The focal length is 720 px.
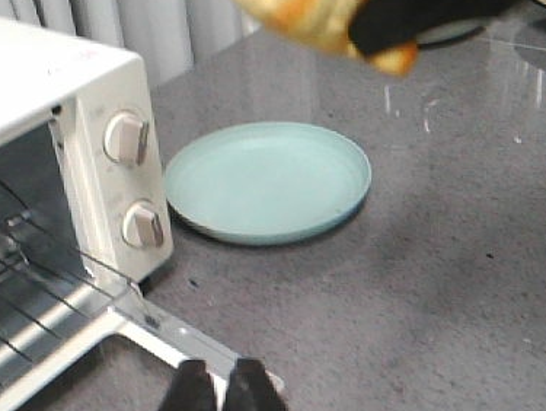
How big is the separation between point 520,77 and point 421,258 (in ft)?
1.188

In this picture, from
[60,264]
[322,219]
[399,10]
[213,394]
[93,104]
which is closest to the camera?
[213,394]

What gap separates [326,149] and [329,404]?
1.051ft

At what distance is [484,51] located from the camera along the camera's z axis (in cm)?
93.5

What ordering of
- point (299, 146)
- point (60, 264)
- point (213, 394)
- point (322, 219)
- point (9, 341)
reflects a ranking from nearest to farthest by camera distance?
point (213, 394)
point (9, 341)
point (60, 264)
point (322, 219)
point (299, 146)

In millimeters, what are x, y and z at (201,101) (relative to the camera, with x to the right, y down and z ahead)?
(-87, -126, 867)

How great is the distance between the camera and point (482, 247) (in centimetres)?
62.1

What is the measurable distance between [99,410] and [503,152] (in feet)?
1.554

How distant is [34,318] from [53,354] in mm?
43

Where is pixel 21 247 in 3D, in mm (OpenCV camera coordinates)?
(-206, 34, 573)

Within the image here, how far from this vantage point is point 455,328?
544 millimetres

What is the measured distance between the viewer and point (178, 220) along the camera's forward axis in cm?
66.5

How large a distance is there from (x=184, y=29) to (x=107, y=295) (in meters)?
0.507

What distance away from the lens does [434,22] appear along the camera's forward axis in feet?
1.135

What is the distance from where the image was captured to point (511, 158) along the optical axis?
73.2 cm

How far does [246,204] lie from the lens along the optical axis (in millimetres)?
678

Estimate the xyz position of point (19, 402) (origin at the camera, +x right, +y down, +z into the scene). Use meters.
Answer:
(-0.161, 0.125, 0.447)

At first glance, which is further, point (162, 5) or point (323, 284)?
point (162, 5)

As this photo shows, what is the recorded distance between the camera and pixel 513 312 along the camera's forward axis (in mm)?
557

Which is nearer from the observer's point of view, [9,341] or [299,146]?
[9,341]

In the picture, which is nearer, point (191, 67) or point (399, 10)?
point (399, 10)

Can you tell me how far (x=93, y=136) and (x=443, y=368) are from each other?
0.289 meters

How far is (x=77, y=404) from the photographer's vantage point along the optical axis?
489 millimetres
